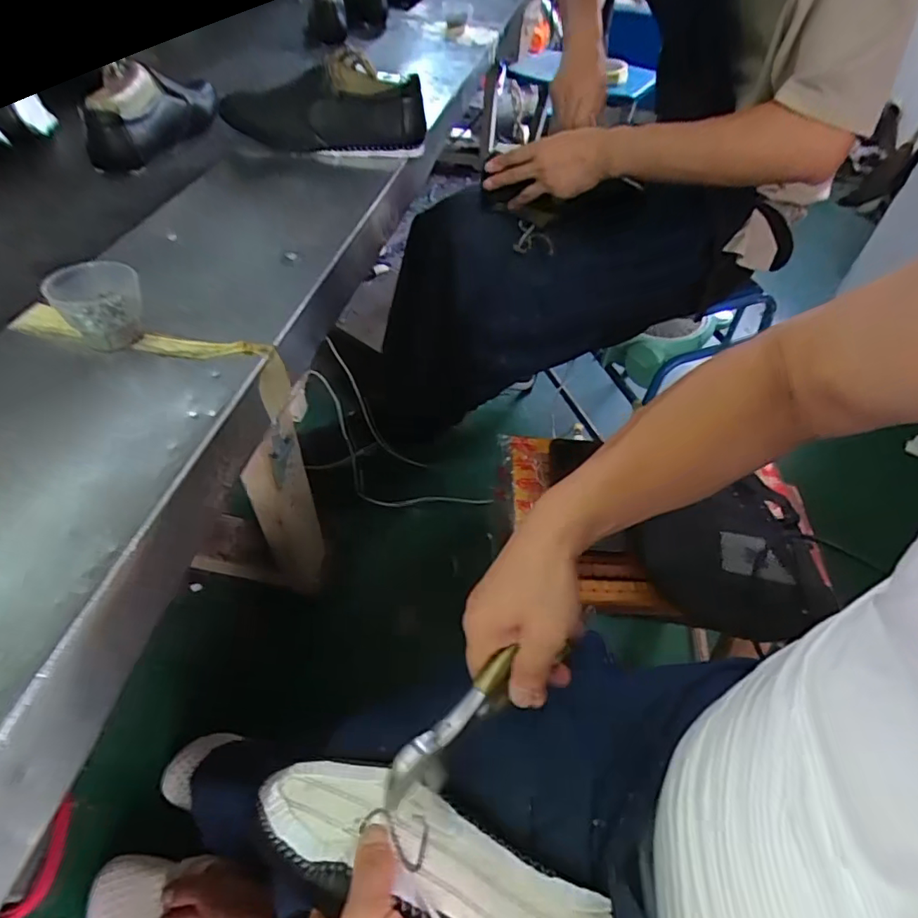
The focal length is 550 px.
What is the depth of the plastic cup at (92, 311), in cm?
44.3
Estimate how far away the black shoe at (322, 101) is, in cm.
73.0
